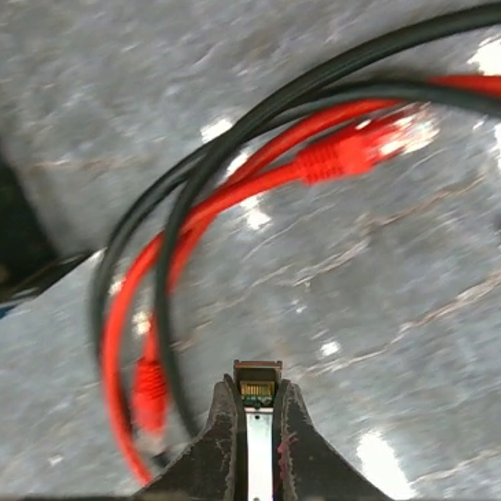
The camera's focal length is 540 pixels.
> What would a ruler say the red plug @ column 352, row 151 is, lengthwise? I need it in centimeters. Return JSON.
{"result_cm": 4.2}
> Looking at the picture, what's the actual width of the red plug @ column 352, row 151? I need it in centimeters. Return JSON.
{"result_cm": 1.4}
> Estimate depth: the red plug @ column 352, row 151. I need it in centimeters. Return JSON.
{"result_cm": 16.4}
